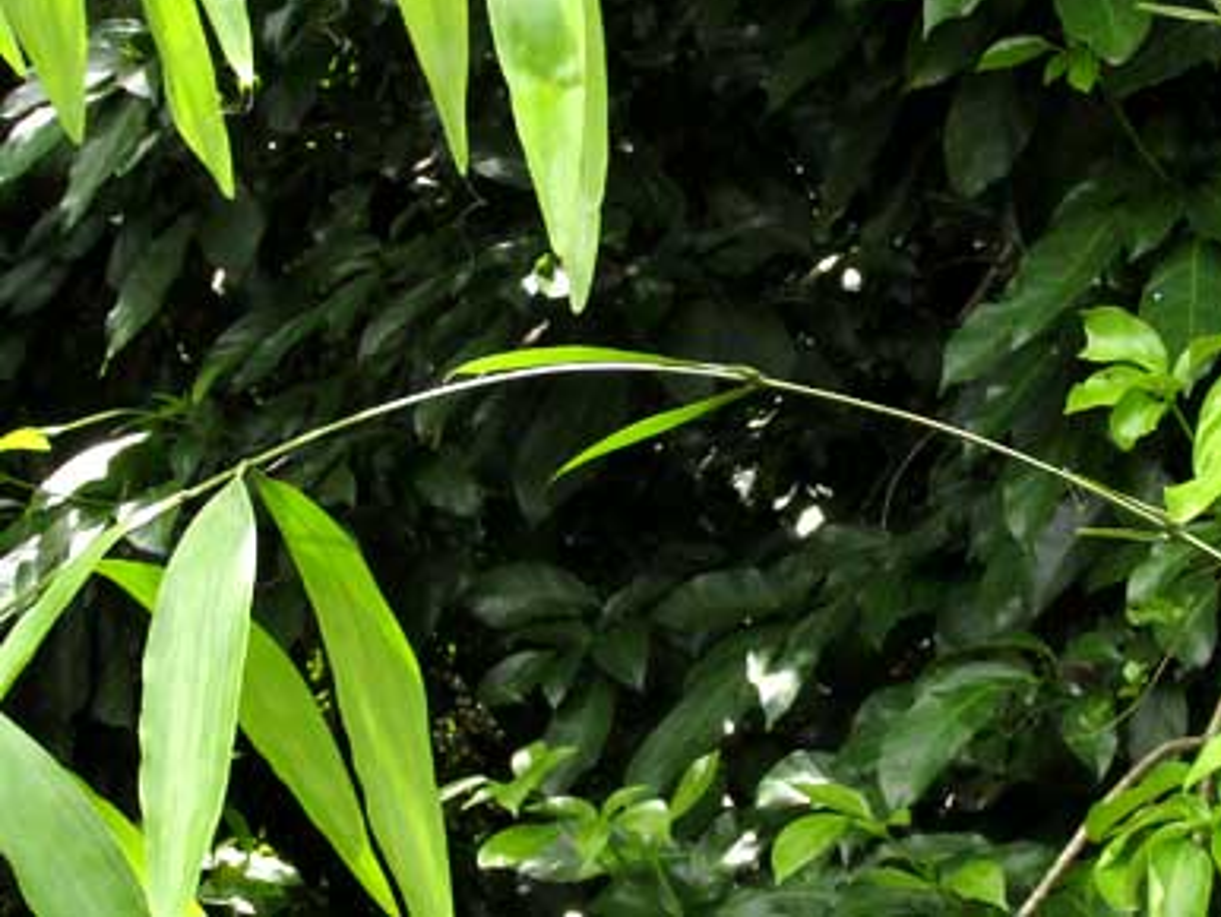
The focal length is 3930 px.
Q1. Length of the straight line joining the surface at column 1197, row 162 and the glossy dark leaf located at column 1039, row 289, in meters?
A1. About 0.136 meters, straight-line.

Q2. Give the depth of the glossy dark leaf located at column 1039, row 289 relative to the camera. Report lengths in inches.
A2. Its depth is about 87.2 inches.

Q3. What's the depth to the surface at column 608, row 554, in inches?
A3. Estimated at 109.0 inches.

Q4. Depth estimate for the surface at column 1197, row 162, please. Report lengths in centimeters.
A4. The camera is 227.9 centimeters from the surface at column 1197, row 162.

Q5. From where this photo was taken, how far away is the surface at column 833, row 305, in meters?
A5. Estimated at 2.688 meters.

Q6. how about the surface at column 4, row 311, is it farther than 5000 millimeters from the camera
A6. nope

